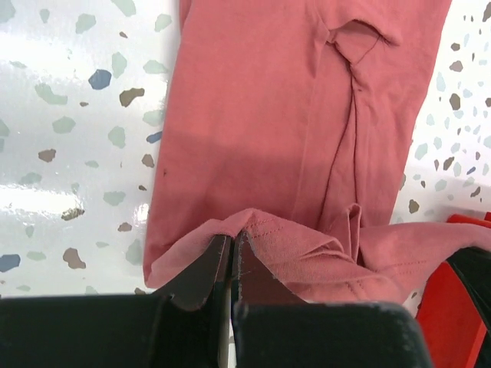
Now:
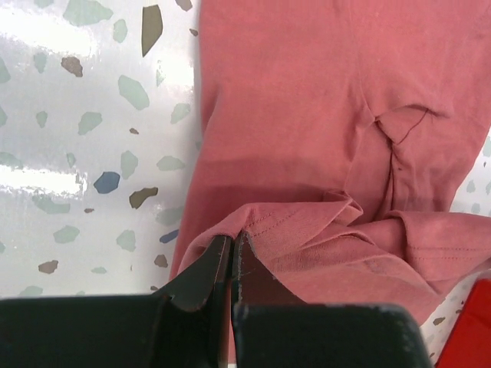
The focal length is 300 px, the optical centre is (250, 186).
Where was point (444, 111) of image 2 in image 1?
[393, 36]
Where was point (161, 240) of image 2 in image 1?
[148, 139]
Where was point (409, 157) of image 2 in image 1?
[367, 80]
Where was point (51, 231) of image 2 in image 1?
[50, 120]
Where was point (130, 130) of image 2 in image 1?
[120, 34]
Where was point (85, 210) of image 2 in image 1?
[80, 103]
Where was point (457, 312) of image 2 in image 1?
hidden
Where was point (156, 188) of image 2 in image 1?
[142, 89]
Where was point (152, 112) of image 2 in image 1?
[138, 19]
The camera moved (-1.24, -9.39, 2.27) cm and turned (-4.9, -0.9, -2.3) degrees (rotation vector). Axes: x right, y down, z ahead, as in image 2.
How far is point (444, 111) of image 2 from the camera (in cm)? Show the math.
Same point in image 1: (393, 36)
Lens distortion: small
Corrected for the turn = (393, 36) rotated by (4.9, 0.9, 2.3) degrees = (413, 7)
Parallax in y = 7 - 111 = -104 px
Pixels from centre = 7 - 186 = -179 px
Depth = (focal length * move down - pixels from centre * move ahead) / parallax = (300 * (-9.39) - (-179) * 2.27) / (-104) = (-2817 - (-406.33)) / (-104) = -2410.67 / (-104) = 23.2 cm
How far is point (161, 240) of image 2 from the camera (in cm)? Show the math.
Same point in image 1: (148, 139)
Lens distortion: small
Corrected for the turn = (148, 139) rotated by (4.9, 0.9, 2.3) degrees = (154, 109)
Parallax in y = 109 - 240 = -131 px
Pixels from centre = 109 - 186 = -77 px
Depth = (focal length * move down - pixels from centre * move ahead) / parallax = (300 * (-9.39) - (-77) * 2.27) / (-131) = (-2817 - (-174.79)) / (-131) = -2642.21 / (-131) = 20.2 cm
